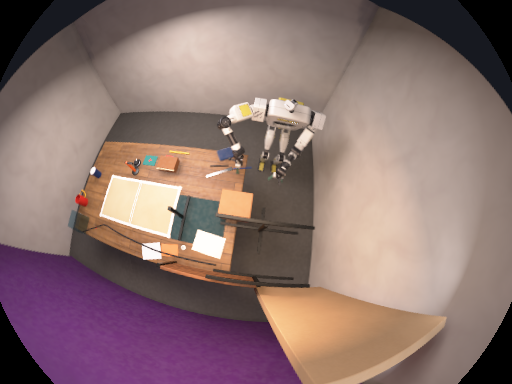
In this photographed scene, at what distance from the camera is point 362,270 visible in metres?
1.137

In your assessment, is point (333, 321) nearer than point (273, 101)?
Yes

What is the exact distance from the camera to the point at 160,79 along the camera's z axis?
209.9 cm

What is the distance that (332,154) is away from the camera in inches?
82.62

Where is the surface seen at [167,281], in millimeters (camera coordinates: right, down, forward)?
(-1240, 1254, 1892)

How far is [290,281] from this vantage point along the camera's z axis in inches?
82.48

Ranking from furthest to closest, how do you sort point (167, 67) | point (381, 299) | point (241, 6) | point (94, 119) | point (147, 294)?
1. point (94, 119)
2. point (167, 67)
3. point (147, 294)
4. point (241, 6)
5. point (381, 299)

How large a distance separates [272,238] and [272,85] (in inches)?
90.19

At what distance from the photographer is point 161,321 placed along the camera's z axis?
4.114 feet

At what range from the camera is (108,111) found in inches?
92.80

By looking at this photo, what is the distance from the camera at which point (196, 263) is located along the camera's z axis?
137.7 centimetres

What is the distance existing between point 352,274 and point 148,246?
6.475ft

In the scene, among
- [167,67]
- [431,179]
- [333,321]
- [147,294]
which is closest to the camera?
[333,321]

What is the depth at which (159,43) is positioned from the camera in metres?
1.448

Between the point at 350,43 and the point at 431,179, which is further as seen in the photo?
the point at 350,43

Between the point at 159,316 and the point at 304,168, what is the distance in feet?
9.910

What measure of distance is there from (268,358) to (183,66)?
3750 millimetres

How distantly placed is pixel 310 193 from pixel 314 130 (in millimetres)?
1290

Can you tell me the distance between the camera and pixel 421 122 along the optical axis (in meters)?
0.672

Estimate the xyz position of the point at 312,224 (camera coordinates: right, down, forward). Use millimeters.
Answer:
(856, 493, 2413)

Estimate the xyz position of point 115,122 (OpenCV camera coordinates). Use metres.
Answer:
(-3.250, -1.608, 2.680)

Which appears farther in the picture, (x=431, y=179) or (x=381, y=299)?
(x=381, y=299)

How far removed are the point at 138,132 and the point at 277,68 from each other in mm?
2807
